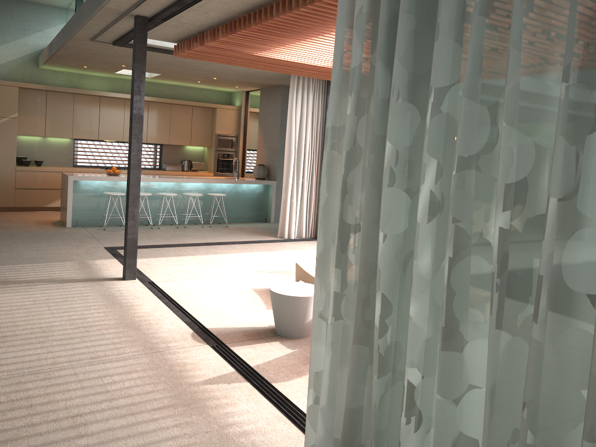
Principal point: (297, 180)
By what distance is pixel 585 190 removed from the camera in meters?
1.36

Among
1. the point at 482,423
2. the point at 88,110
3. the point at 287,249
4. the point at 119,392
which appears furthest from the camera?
the point at 88,110

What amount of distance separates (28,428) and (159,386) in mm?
792

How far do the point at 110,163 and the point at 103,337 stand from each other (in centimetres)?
844

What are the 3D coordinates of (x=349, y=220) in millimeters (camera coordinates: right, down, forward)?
(215, 167, 2147)

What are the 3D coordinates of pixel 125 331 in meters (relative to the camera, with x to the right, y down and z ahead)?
(-1.43, 1.25, 4.27)

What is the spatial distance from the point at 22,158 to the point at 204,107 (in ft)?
13.4

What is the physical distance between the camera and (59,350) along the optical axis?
12.5 feet

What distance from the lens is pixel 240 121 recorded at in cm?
1264

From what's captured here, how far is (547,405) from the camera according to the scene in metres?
1.37

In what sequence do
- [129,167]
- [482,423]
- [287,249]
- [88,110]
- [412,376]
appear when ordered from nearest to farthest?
[482,423] → [412,376] → [129,167] → [287,249] → [88,110]

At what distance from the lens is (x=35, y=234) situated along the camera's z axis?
26.7 feet

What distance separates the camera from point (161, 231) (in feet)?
29.8

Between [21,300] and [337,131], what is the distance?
410cm

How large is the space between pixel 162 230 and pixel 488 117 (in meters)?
8.26

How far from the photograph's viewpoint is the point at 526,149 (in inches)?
57.1

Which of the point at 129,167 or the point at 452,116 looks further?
the point at 129,167

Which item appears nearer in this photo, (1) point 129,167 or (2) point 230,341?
(2) point 230,341

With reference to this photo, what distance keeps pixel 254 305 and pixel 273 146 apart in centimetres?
624

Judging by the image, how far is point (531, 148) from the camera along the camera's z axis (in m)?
1.45

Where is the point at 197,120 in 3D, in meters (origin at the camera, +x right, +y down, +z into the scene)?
(-2.41, -1.44, 12.36)

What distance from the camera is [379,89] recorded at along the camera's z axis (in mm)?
1929

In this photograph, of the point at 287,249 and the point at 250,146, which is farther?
the point at 250,146
